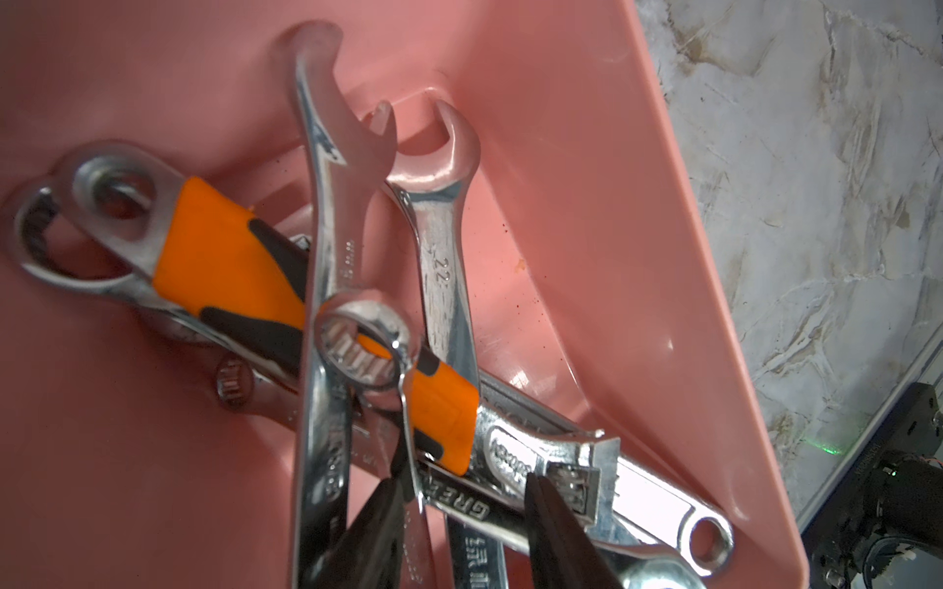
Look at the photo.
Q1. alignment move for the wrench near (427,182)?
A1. 14 mm left / 71 mm up.

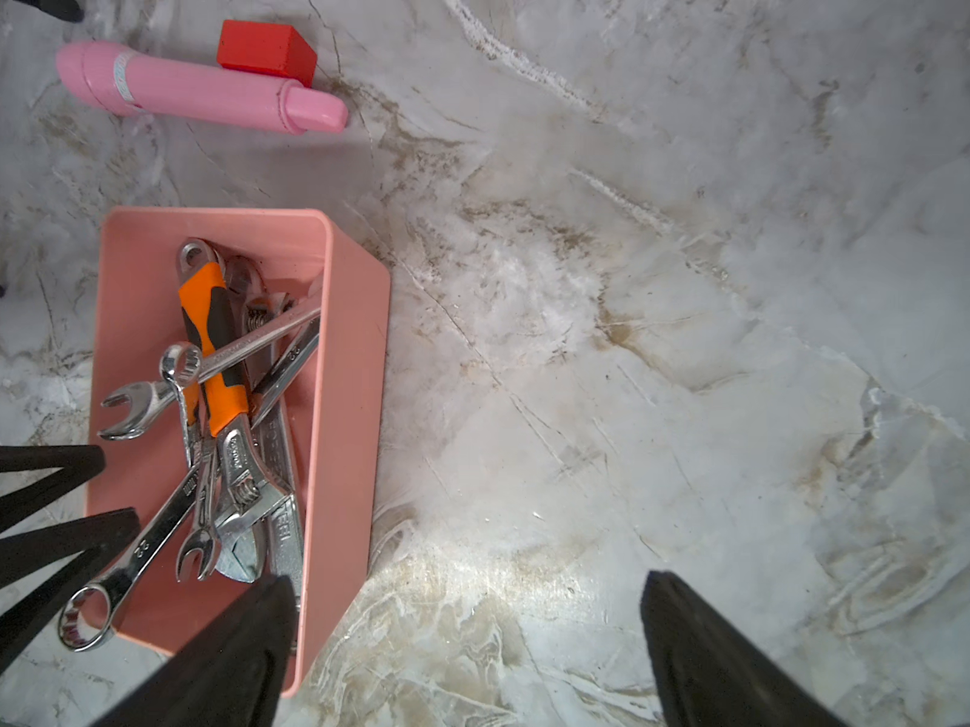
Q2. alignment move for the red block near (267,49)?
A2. 139 mm left / 141 mm up.

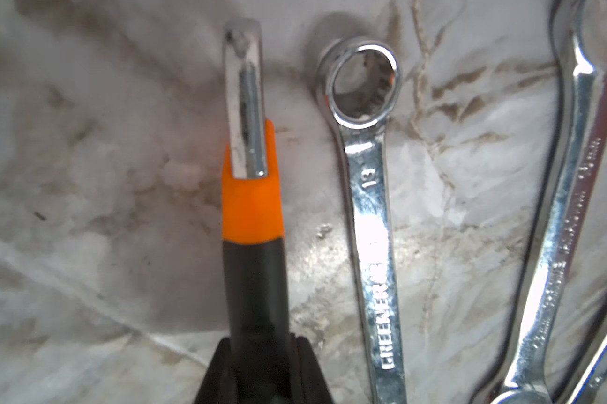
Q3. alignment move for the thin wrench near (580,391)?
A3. 134 mm right / 48 mm down.

